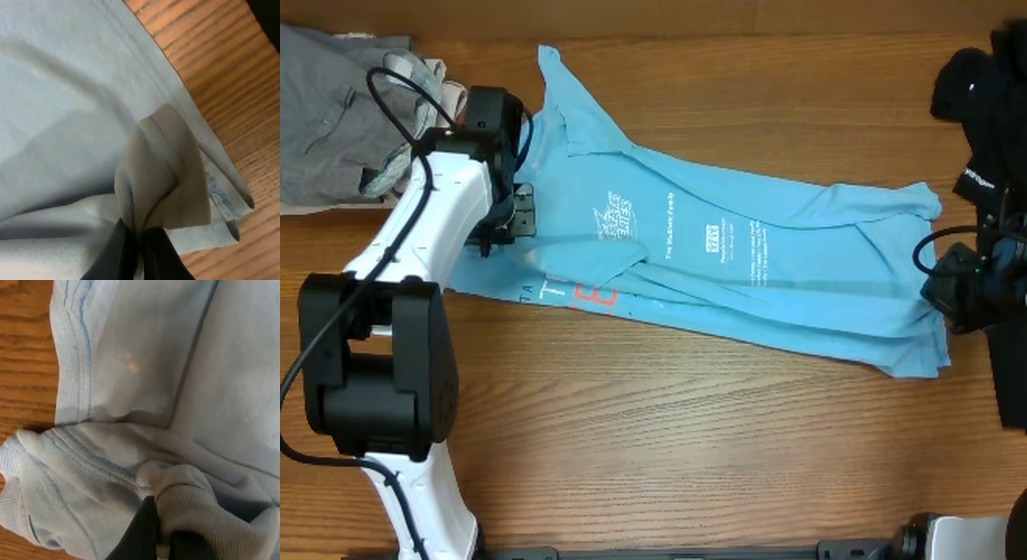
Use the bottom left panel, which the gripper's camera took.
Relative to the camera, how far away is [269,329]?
111 millimetres

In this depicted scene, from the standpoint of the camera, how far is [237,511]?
0.432ft

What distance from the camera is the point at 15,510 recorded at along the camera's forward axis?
0.163 metres

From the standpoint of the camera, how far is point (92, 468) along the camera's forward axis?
147 mm

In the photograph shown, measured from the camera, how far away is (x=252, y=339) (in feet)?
0.373

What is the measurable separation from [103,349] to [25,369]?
0.049 meters

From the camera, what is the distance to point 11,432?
6.36 inches

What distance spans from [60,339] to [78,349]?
0.010 m

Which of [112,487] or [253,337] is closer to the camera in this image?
[253,337]

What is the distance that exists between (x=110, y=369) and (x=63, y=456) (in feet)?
0.189

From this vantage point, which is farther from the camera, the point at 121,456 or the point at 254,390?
the point at 121,456

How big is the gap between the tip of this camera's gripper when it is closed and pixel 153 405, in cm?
5.7

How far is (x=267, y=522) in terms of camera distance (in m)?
0.125

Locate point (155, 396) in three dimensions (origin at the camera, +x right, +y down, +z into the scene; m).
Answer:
(0.008, -0.012, 0.132)

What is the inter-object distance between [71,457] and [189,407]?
0.072 m

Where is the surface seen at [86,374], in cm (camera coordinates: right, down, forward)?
(-2.8, -2.4, 13.8)

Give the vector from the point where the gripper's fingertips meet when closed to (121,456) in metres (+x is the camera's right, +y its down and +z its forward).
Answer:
(-0.018, -0.014, 0.046)

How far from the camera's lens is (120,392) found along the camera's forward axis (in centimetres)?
13.3

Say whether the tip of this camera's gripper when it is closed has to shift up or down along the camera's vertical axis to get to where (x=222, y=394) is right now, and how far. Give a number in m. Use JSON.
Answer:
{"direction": "up", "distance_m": 0.047}

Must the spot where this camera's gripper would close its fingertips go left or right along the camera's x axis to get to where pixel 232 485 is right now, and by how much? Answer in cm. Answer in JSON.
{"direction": "right", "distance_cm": 4.1}

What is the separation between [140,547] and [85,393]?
9.6 cm

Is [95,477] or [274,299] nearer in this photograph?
[274,299]

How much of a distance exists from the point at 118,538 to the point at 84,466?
4.9 centimetres

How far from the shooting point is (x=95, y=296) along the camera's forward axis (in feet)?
0.409

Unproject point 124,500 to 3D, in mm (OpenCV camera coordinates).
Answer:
(-8, 46, 146)
